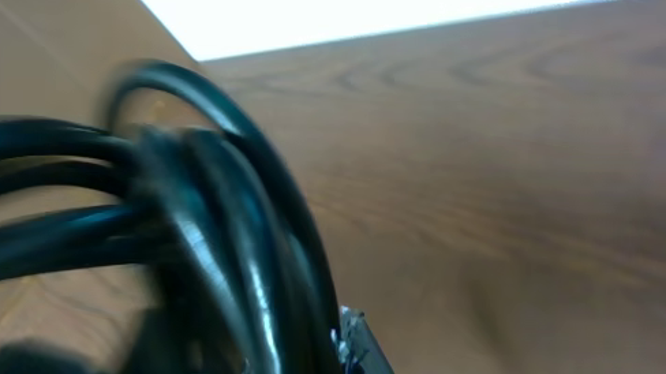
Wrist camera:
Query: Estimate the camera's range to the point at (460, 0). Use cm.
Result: 62.3
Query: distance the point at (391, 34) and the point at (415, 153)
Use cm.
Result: 26.8
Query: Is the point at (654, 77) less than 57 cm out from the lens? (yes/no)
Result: yes
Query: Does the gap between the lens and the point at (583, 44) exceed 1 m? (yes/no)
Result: no
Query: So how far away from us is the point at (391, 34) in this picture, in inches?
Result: 28.4
